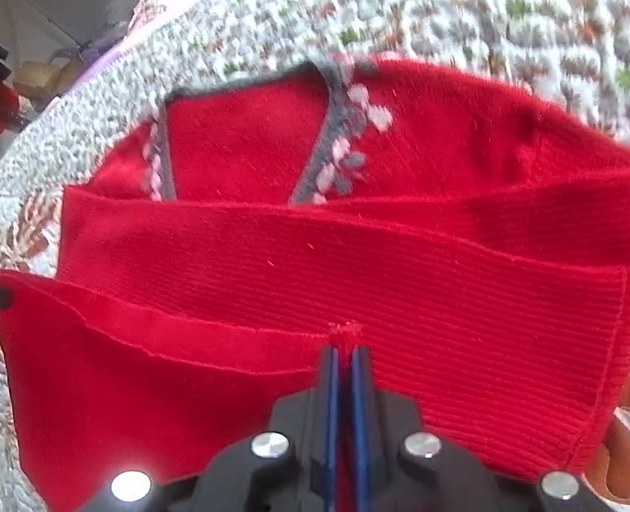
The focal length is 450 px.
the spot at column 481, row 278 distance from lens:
16.8 cm
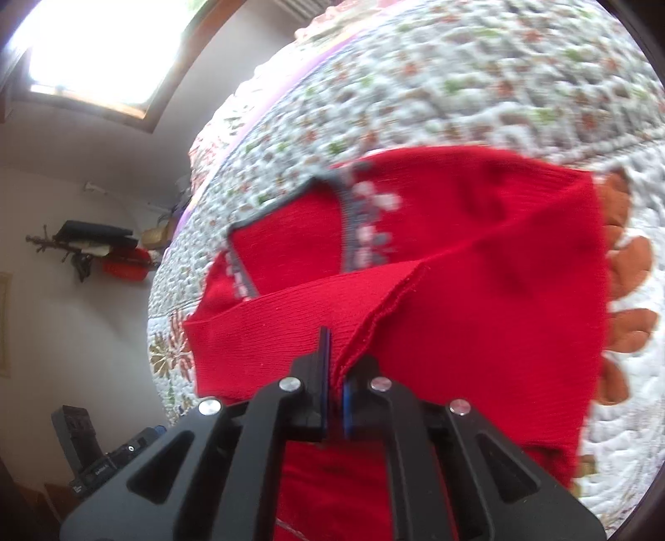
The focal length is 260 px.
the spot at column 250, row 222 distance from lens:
25.1 cm
